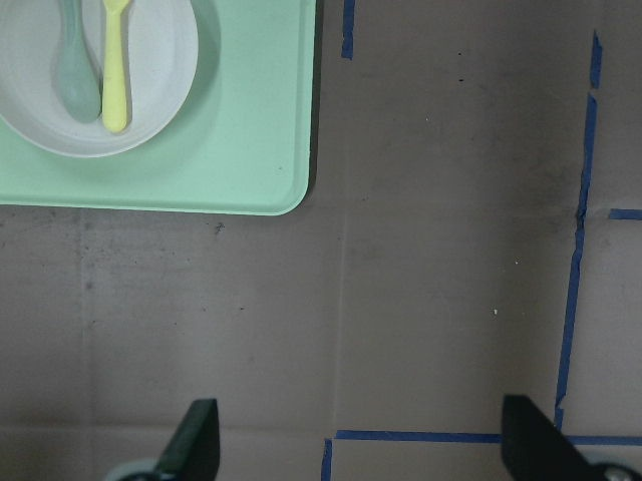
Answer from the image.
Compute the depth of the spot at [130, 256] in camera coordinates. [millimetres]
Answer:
446
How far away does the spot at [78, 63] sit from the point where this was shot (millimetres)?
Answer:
420
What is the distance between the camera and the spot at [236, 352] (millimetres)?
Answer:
461
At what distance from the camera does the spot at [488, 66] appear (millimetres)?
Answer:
434
